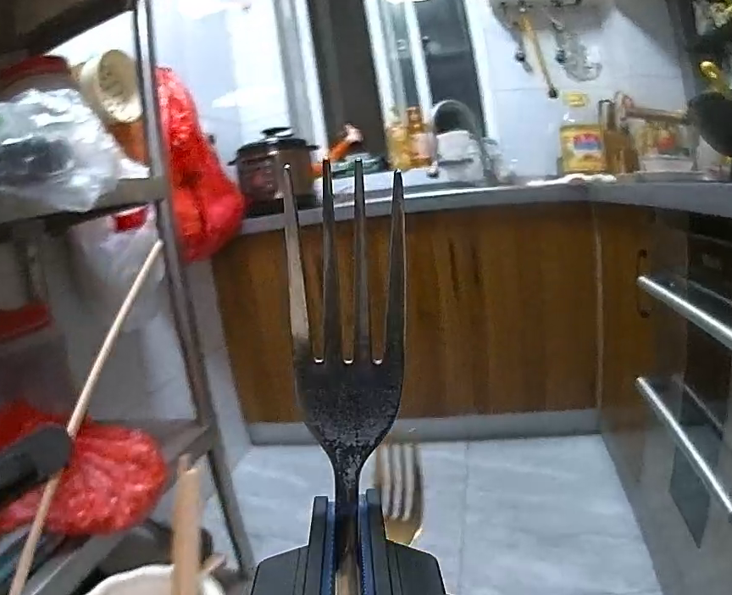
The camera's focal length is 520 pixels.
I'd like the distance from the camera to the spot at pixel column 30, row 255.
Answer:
870 mm
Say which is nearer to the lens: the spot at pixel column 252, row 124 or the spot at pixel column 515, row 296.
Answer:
The spot at pixel column 515, row 296
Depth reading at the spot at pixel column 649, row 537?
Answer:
949 mm
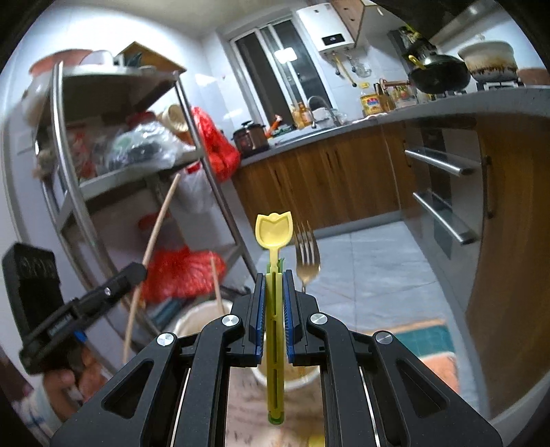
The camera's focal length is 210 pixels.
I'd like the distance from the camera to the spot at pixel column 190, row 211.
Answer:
1086 mm
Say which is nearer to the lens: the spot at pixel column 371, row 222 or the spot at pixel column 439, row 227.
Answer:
The spot at pixel column 439, row 227
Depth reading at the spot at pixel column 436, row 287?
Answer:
770 mm
